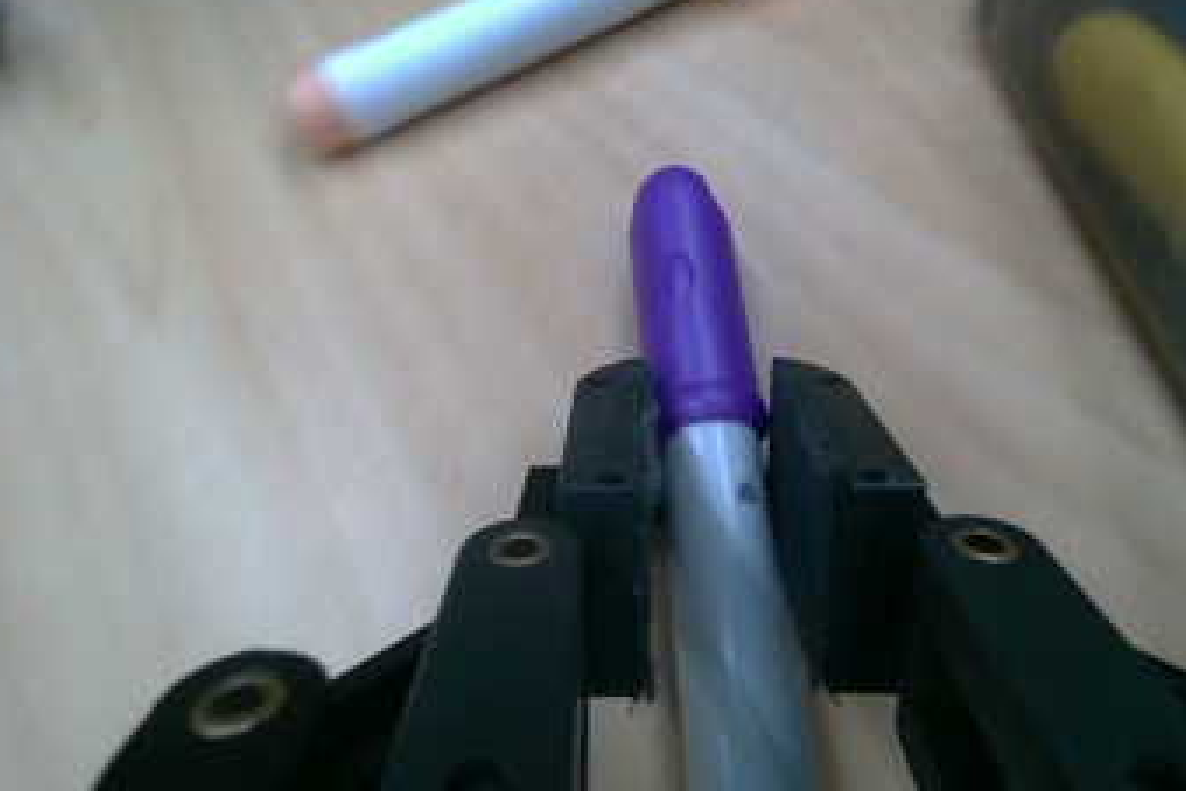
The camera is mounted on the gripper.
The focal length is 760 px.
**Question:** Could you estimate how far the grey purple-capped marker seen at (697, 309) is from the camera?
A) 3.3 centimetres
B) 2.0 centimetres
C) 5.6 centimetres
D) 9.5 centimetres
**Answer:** D

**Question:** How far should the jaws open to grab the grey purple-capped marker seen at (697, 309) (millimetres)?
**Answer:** 13 millimetres

